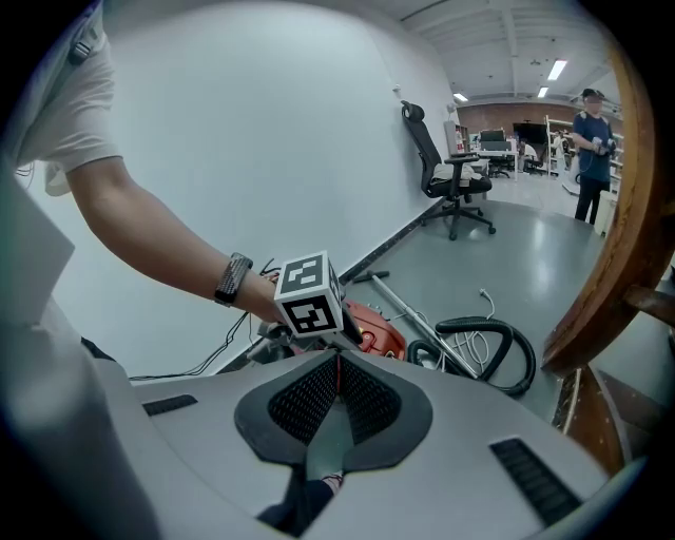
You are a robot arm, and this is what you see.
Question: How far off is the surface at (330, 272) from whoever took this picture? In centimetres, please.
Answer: Around 19.3 centimetres.

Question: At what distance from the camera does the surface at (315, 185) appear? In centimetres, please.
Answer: 80.1 centimetres from the camera.

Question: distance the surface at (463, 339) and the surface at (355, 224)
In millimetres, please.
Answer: Approximately 894 millimetres.

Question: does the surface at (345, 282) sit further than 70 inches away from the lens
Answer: no

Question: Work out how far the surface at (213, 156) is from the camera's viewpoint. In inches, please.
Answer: 19.0 inches.

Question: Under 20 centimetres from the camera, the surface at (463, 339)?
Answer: no

